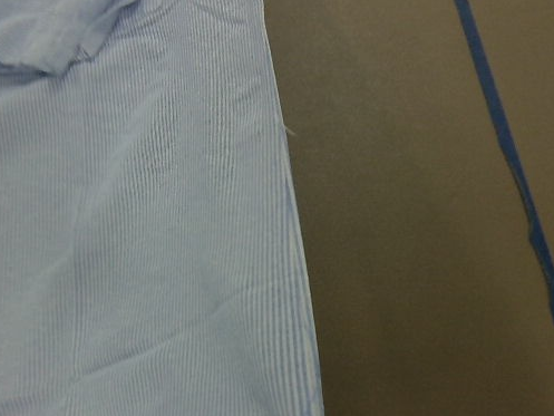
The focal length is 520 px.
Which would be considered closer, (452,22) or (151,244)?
(151,244)

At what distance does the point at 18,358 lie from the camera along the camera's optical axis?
0.294 metres

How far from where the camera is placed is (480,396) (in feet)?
0.932

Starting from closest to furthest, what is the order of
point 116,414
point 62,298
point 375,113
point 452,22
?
point 116,414 → point 62,298 → point 375,113 → point 452,22

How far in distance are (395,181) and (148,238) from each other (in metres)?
0.160

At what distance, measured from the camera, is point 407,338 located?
0.972 ft

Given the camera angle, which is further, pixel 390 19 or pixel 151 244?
pixel 390 19

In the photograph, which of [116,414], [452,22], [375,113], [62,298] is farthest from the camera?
[452,22]

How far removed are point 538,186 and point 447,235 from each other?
6.9cm

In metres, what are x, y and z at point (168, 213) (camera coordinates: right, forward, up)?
(-0.067, 0.320, -0.003)

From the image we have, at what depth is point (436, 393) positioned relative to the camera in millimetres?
285

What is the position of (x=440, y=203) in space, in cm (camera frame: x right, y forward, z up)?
(10.3, 32.7, 0.3)

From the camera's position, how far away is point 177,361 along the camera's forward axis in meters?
0.287

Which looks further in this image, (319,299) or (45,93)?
(45,93)

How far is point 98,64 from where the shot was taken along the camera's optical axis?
370mm

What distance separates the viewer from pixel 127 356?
0.957 ft

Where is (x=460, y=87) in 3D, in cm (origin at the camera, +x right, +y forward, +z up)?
(12.7, 35.8, 8.3)

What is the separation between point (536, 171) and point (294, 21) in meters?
0.198

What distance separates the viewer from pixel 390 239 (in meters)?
0.319

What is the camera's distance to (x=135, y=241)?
0.316m

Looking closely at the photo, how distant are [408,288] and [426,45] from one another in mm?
178

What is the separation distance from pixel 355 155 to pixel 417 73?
0.260 ft

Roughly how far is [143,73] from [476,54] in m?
0.236
